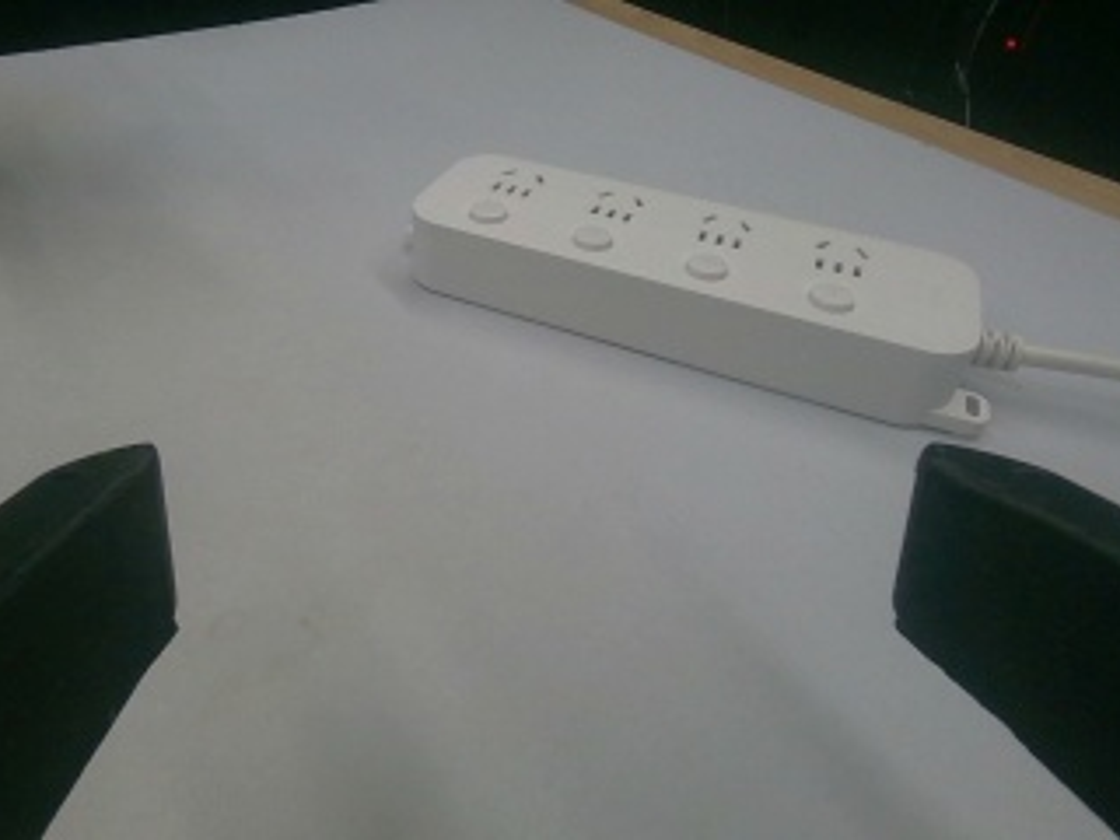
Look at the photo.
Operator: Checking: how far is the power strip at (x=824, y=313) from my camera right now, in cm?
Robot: It's 24.6 cm away.
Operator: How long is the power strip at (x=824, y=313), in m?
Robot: My estimate is 0.191 m.
